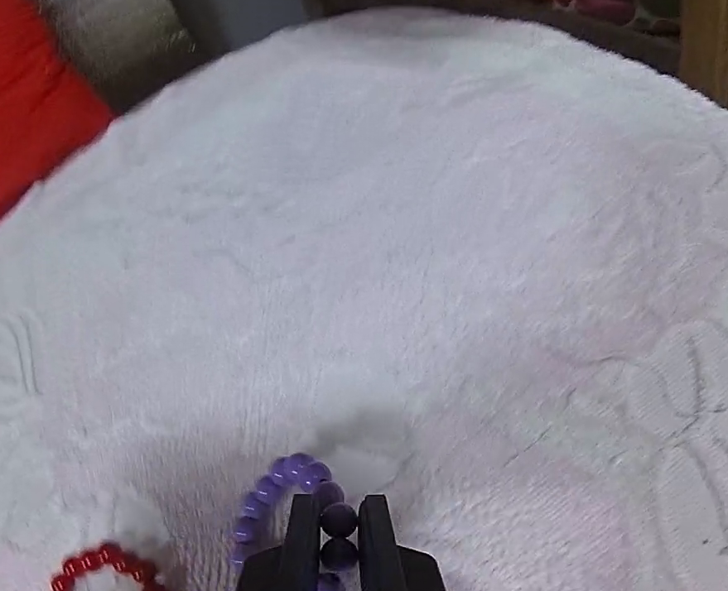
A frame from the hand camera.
> Depth to the spot at pixel (122, 516), please. (in m) Leave out the unit.
0.168
> Depth to the spot at pixel (43, 305), please. (in m) Leave out the unit.
0.288
> Depth to the spot at pixel (614, 39), please. (in m) Leave out the unit.
0.471
